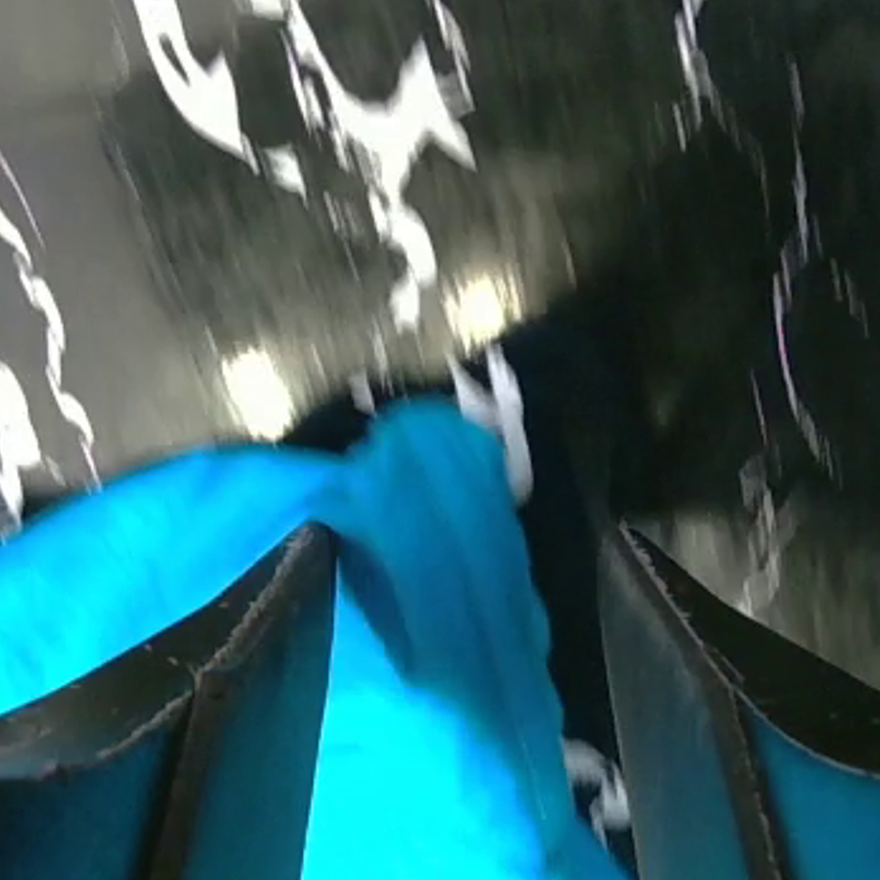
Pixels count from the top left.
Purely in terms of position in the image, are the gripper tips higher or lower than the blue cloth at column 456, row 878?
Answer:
Higher.
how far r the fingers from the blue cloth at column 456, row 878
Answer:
About 79 mm.
